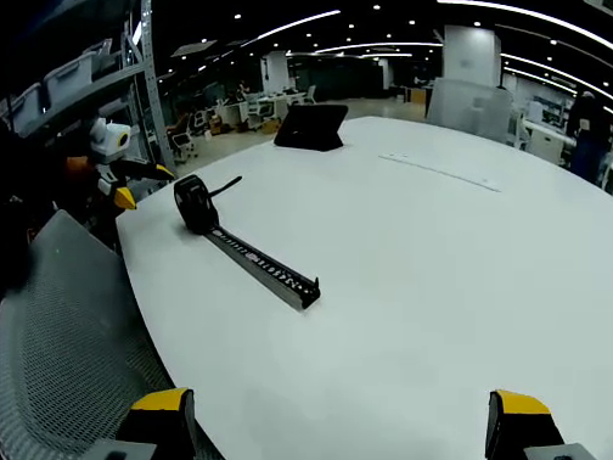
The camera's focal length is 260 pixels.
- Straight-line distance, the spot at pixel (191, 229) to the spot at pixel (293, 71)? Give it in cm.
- 629.1 centimetres
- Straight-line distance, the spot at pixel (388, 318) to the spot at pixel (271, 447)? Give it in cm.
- 14.9 centimetres
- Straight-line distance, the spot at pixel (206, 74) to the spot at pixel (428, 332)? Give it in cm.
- 640.2 centimetres
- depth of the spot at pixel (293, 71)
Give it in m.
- 5.380 metres
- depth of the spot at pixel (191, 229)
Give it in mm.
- 401 millimetres
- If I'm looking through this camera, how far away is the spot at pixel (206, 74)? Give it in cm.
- 481.3 centimetres
